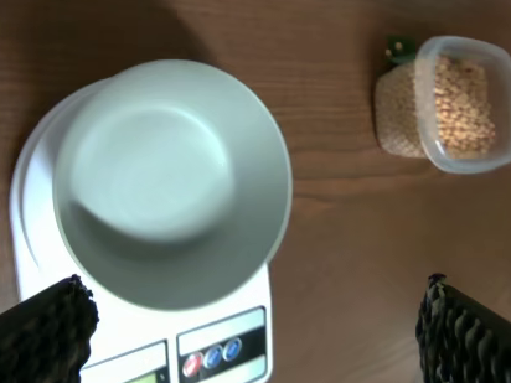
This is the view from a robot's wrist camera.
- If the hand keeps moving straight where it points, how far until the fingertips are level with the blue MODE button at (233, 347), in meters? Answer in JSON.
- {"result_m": 0.12}
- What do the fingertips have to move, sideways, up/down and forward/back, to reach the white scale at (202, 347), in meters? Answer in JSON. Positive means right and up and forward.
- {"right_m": -0.04, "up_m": -0.15, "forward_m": 0.11}
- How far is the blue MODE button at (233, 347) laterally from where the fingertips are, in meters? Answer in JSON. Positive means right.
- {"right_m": -0.02}
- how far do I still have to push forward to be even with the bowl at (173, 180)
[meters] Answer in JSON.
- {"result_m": 0.13}
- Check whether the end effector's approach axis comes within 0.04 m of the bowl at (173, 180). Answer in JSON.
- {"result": false}
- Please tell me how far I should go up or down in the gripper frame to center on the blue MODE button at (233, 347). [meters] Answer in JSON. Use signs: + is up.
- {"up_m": -0.16}
